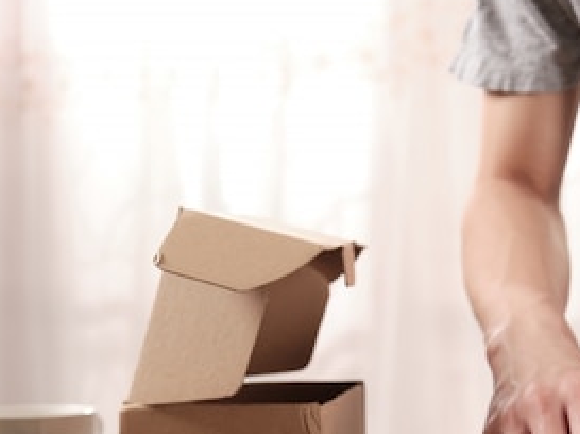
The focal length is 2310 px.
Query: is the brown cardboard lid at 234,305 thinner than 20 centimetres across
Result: Yes
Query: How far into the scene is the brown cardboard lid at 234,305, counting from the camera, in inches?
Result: Approximately 55.6 inches.
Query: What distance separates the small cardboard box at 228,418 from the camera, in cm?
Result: About 141.1 centimetres.
